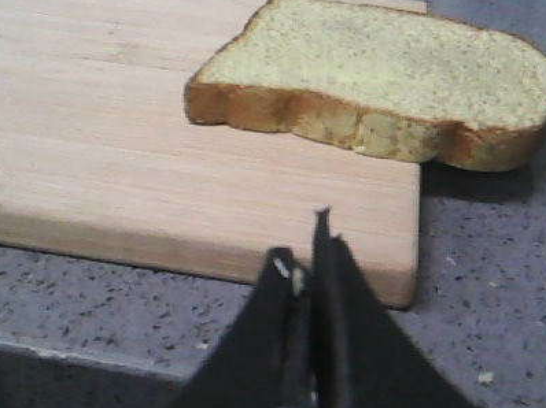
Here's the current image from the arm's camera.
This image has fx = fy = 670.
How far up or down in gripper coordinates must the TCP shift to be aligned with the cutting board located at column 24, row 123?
26mm down
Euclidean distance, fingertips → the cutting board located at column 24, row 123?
185mm
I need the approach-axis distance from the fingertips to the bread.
163mm
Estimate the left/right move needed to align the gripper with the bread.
27mm right
